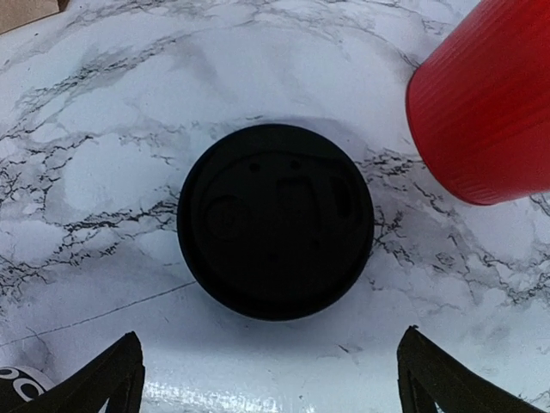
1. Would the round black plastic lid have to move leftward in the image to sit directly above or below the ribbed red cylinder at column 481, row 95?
no
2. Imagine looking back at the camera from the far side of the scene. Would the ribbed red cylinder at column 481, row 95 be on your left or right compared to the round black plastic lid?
left
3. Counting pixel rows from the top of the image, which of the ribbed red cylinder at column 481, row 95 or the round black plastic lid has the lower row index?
the ribbed red cylinder
